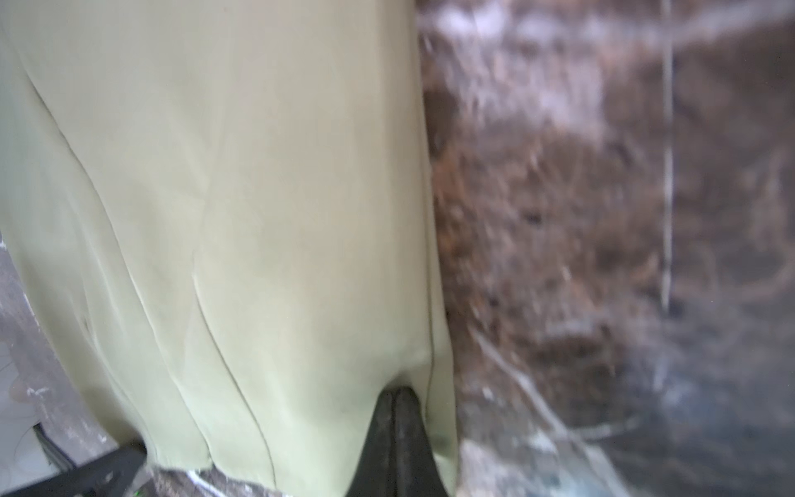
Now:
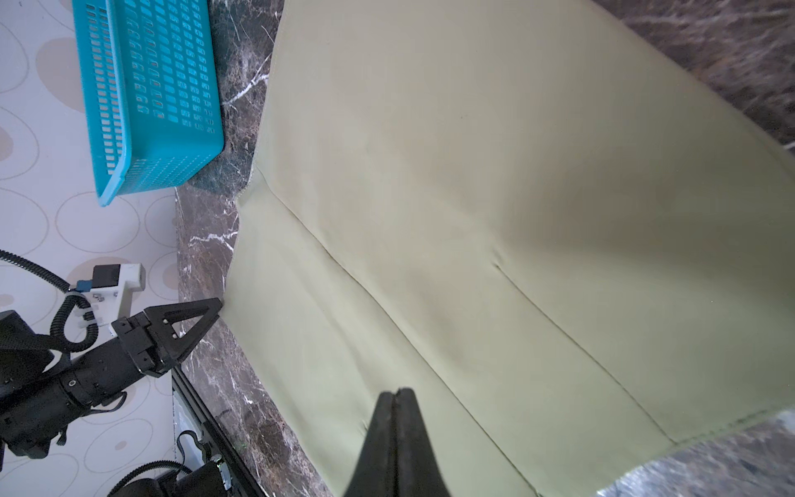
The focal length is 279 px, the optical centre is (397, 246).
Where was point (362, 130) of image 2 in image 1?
out of view
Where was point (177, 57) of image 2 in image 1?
out of view
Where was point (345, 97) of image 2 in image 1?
out of view
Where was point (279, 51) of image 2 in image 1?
out of view
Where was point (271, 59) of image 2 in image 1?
out of view
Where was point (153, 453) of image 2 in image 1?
out of view
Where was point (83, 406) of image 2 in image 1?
moved
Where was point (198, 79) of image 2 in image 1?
out of view
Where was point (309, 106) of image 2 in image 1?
out of view
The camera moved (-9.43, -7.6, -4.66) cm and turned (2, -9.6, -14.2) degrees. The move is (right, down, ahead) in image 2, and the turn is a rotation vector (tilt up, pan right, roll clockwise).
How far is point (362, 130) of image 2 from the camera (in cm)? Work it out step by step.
In image 1: out of view, so can't triangulate
Estimated depth: about 21.8 cm
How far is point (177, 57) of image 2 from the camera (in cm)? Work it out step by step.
In image 1: out of view, so can't triangulate
Estimated depth: about 32.6 cm
